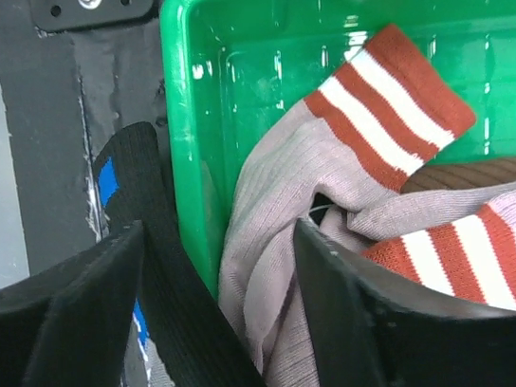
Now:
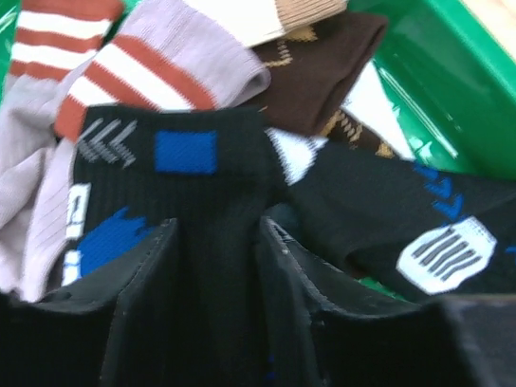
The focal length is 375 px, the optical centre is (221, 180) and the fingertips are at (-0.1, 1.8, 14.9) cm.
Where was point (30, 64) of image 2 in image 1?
[336, 112]
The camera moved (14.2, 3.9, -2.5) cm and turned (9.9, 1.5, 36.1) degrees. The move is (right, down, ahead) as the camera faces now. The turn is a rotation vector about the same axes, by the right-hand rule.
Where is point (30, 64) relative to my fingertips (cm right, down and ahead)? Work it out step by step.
In image 1: (336, 112)
Lens distortion: small
Corrected for the turn = (336, 112) rotated by (-9.9, -1.5, -36.1) degrees = (282, 124)
Disparity in x = 282 - 30 = 252 px
Pixels from centre = 282 - 221 = 61 px
Depth = (focal length * move right - pixels from centre * move ahead) / disparity = (375 * 14.2 - 61 * (-2.5)) / 252 = (5325 - (-152.5)) / 252 = 5477.5 / 252 = 21.7 cm
Right of the camera ~ -11.2 cm
Down from the camera ~ -6.8 cm
From the fingertips = (right, down, depth) - fingertips = (-11.2, -6.8, 21.7) - (-0.1, 1.8, 14.9) = (-11.1, -8.6, 6.8) cm
Between the fingers? no
